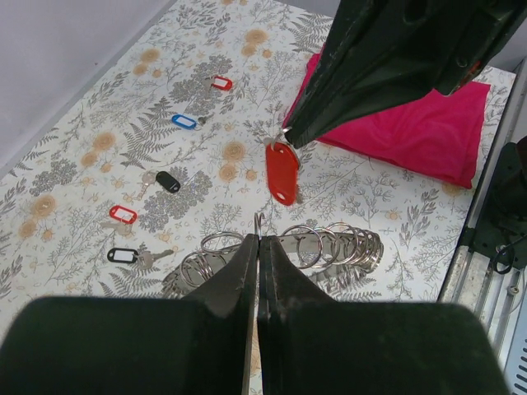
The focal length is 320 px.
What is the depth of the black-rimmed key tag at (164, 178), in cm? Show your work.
Actual size ≈ 4.8 cm
Edge pixels: (157, 172), (178, 191)
Apparent size = sqrt((178 - 157)^2 + (191 - 172)^2) = 28 px
Depth = focal length * actual size / apparent size = 320 * 4.8 / 28 = 54.9 cm
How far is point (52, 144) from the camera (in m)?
0.575
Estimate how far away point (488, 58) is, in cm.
14.7
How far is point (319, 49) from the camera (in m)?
0.627
